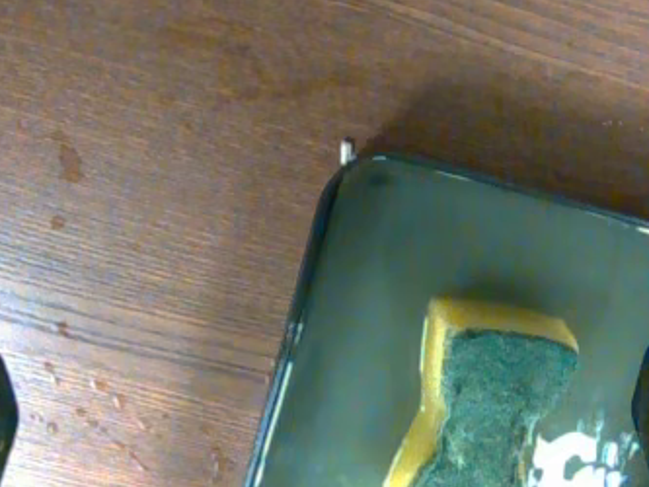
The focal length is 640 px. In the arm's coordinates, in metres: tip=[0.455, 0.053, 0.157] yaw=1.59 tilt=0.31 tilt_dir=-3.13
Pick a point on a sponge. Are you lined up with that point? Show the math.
Sponge: pixel (497, 363)
Going straight down, the gripper lands at: (324, 188)
Offset right in the picture ≈ 0.066 m
Offset up in the picture ≈ -0.063 m
Picture right, in the arm's axes = (cos(yaw), sin(yaw)) = (cos(1.59), sin(1.59)) = (-0.019, 1.000)
Picture up, in the arm's axes = (-sin(yaw), cos(yaw)) = (-1.000, -0.019)
Move = offset right · picture right + offset up · picture up = 0.066 · (-0.019, 1.000) + (-0.063) · (-1.000, -0.019) = (0.062, 0.067) m
New position = tip + move = (0.455, 0.053) + (0.062, 0.067) = (0.517, 0.120) m
Length of the move = √(0.062² + 0.067²) = 0.091 m
Lined up (within 0.02 m)? 0.091 ≥ 0.02, so no
